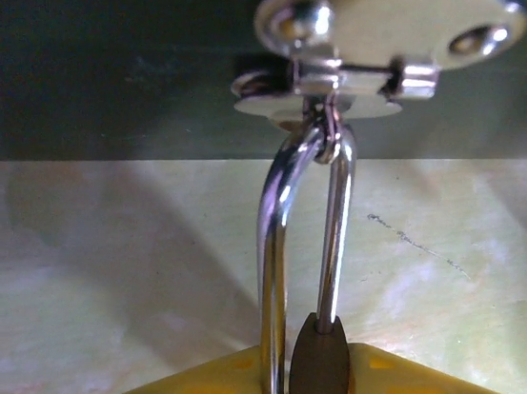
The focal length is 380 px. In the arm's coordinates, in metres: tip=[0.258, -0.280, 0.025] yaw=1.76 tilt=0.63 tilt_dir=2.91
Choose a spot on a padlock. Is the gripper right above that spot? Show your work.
Padlock: pixel (317, 376)
Going straight down, the gripper lands at: (309, 340)
Error right in the picture ≈ -0.003 m
Error up in the picture ≈ -0.004 m
Picture right, in the arm's axes = (cos(yaw), sin(yaw)) = (cos(1.76), sin(1.76)) = (-0.188, 0.982)
Picture up, in the arm's axes = (-sin(yaw), cos(yaw)) = (-0.982, -0.188)
Move = error right × picture right + error up × picture up = -0.003 × (-0.188, 0.982) + (-0.004) × (-0.982, -0.188) = (0.004, -0.002) m
Target = tip + move = (0.258, -0.280) + (0.004, -0.002) = (0.262, -0.282) m
Distance to move = √(0.004² + (-0.002)²) = 0.004 m
Lined up (within 0.02 m)? 0.004 < 0.02, so yes
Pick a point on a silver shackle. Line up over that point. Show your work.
Silver shackle: pixel (273, 252)
Going straight down, the gripper lands at: (309, 340)
Error right in the picture ≈ -0.016 m
Error up in the picture ≈ 0.022 m
Picture right, in the arm's axes = (cos(yaw), sin(yaw)) = (cos(1.76), sin(1.76)) = (-0.188, 0.982)
Picture up, in the arm's axes = (-sin(yaw), cos(yaw)) = (-0.982, -0.188)
Move = error right × picture right + error up × picture up = -0.016 × (-0.188, 0.982) + 0.022 × (-0.982, -0.188) = (-0.019, -0.020) m
Target = tip + move = (0.258, -0.280) + (-0.019, -0.020) = (0.239, -0.300) m
Distance to move = √((-0.019)² + (-0.020)²) = 0.028 m
Lined up before the move (within 0.02 m)? 0.028 ≥ 0.02, so no
